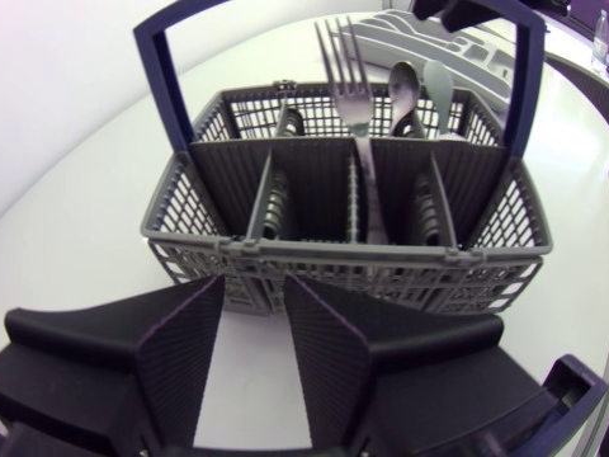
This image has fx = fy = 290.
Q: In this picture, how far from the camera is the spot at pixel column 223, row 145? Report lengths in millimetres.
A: 173
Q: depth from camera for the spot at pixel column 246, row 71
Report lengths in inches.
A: 19.6
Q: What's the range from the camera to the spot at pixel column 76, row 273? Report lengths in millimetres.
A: 257
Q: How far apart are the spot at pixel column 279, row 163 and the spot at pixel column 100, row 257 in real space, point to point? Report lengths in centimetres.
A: 24.7
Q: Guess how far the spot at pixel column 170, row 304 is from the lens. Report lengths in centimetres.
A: 6.3
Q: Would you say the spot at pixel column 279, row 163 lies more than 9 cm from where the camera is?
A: Yes
